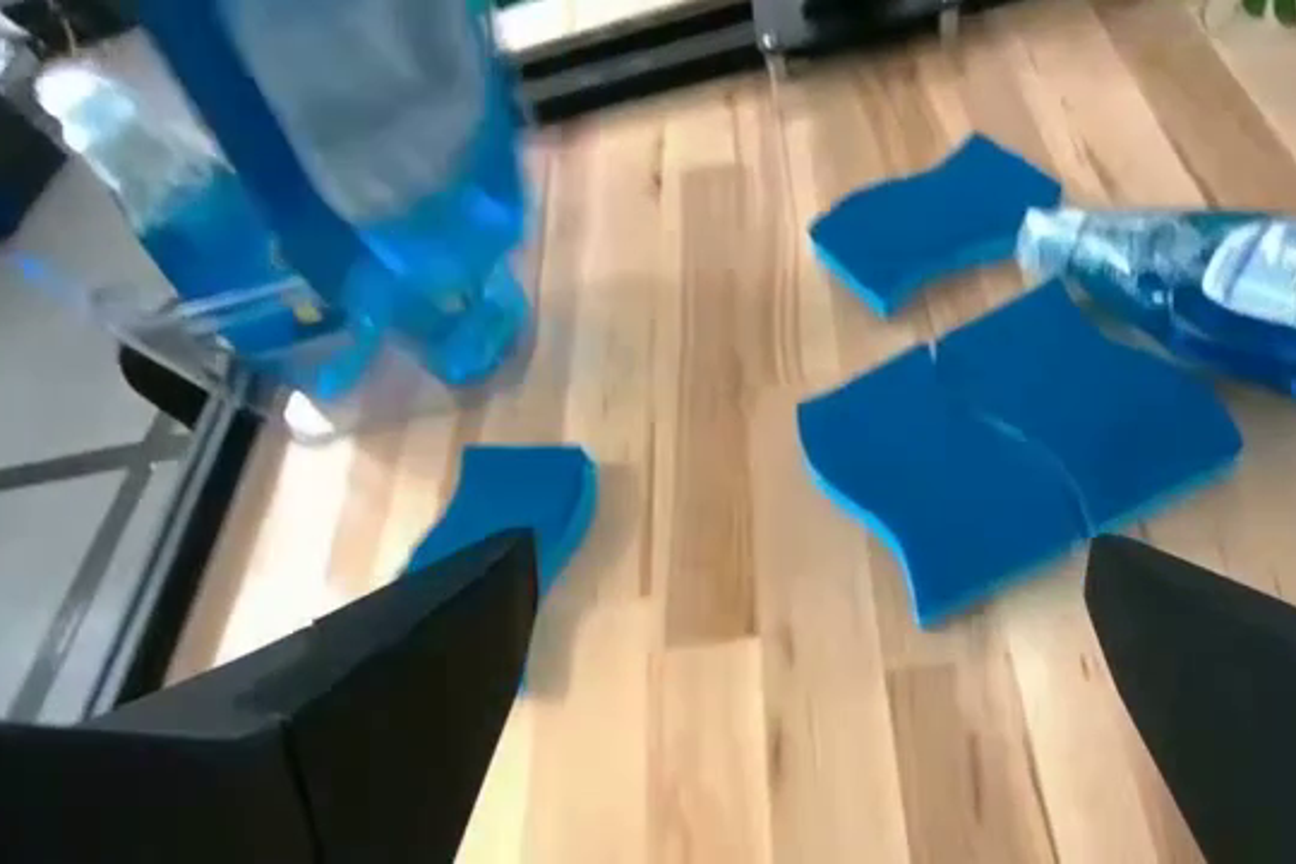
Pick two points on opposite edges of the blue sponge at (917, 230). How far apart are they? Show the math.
True size: about 10.9 cm
Edge pixels: (833, 271), (1039, 172)
Size in pixels = sqrt((1039 - 833)^2 + (271 - 172)^2) = 229 px
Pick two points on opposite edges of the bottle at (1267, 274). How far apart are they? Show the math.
True size: about 6.2 cm
Edge pixels: (1243, 379), (1281, 217)
Size in pixels = sqrt((1281 - 1243)^2 + (379 - 217)^2) = 166 px
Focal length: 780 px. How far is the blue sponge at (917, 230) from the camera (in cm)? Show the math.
Depth = focal length * true size / size in pixels = 780 * 10.9 / 229 = 37.1 cm
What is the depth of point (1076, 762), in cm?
24.4
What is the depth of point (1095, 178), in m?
0.379
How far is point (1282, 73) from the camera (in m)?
0.387
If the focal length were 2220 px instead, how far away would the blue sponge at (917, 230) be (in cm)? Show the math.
Depth = focal length * true size / size in pixels = 2220 * 10.9 / 229 = 105.7 cm
